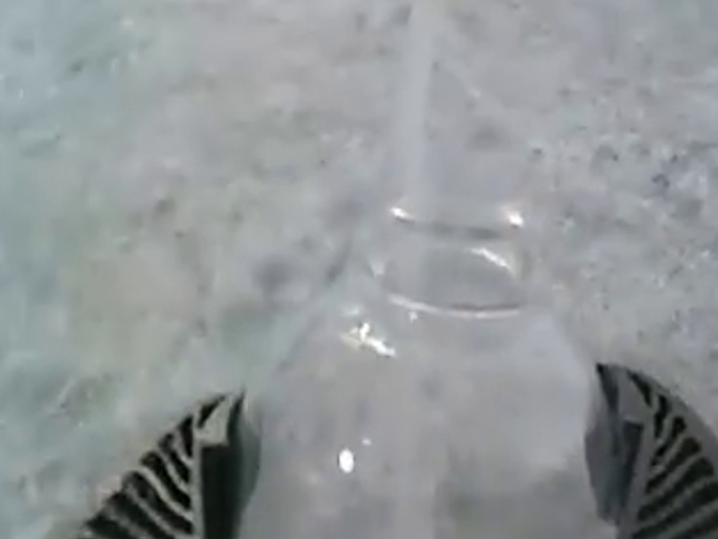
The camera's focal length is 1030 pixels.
how far apart the point at (221, 459) and the point at (643, 395)
Answer in millimeters. Just the number.
Answer:
51
What's the distance to the point at (684, 450) from the camera position in millimeters? Just the number.
Answer:
113
What's the straight distance from the point at (141, 496) over to the point at (684, 450) in millimeters? Just the number.
Answer:
58
How far does the point at (113, 354) sit from the point at (186, 517) in millimeters? Just the number.
Answer:
163
